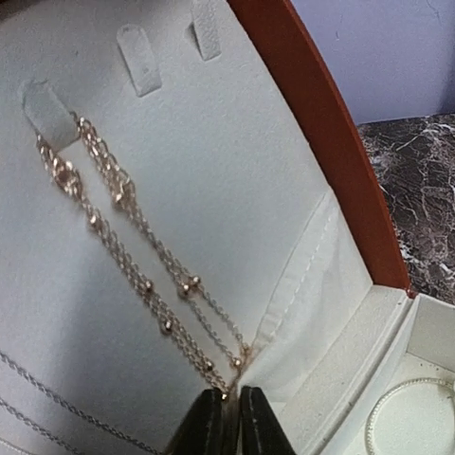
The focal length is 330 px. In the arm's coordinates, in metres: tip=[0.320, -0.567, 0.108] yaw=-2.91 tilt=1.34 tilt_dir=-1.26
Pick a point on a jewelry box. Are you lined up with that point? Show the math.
Jewelry box: at (212, 99)
Going straight down, the gripper lands at: (284, 454)
Offset right in the picture ≈ 0.019 m (measured parallel to the ground, though from here the point appears left of the landing spot)
Offset up in the picture ≈ 0.053 m
Picture right, in the arm's axes = (cos(yaw), sin(yaw)) = (cos(-2.91), sin(-2.91)) = (-0.973, -0.230)
Picture up, in the arm's axes = (-sin(yaw), cos(yaw)) = (0.230, -0.973)
Move = offset right × picture right + offset up × picture up = 0.019 × (-0.973, -0.230) + 0.053 × (0.230, -0.973) = (-0.006, -0.056) m
Target = tip + move = (0.320, -0.567) + (-0.006, -0.056) = (0.314, -0.623) m
Distance to move = √((-0.006)² + (-0.056)²) = 0.056 m
Lined up (within 0.02 m)? 0.056 ≥ 0.02, so no
